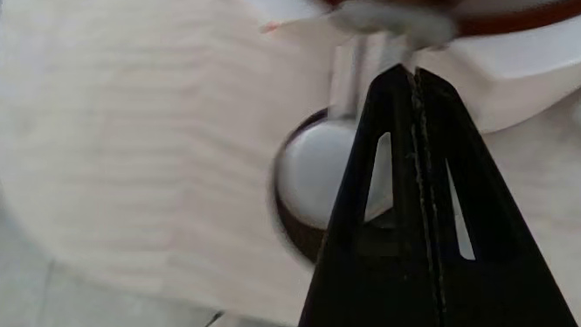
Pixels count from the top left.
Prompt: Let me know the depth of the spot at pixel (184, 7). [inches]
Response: 17.0 in

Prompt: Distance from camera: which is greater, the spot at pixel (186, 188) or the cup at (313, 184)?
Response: the spot at pixel (186, 188)

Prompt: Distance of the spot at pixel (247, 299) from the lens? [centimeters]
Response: 40.8 cm

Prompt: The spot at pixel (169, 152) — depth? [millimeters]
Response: 430 mm

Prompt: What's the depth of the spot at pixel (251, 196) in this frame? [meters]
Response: 0.410 m

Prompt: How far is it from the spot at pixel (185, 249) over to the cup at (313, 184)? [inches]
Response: 12.0 in

